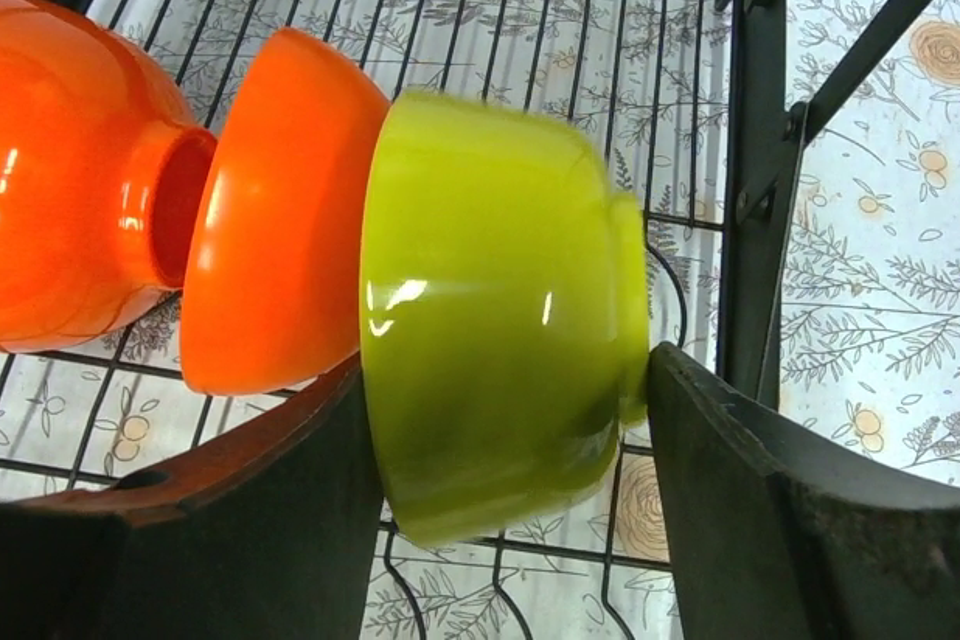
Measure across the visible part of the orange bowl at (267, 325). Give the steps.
Actual size ~ 9.6 cm
Edge pixels: (260, 392), (306, 36)
Size in pixels = sqrt((306 - 260)**2 + (392 - 36)**2) = 359 px
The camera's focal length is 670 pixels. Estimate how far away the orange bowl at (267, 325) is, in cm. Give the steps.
Distance = focal length * actual size / size in pixels = 670 * 9.6 / 359 = 17.9 cm
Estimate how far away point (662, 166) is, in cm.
29.8
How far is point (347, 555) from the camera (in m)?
0.10
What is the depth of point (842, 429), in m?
0.26
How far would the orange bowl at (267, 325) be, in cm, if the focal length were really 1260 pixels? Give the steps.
Distance = focal length * actual size / size in pixels = 1260 * 9.6 / 359 = 33.7 cm
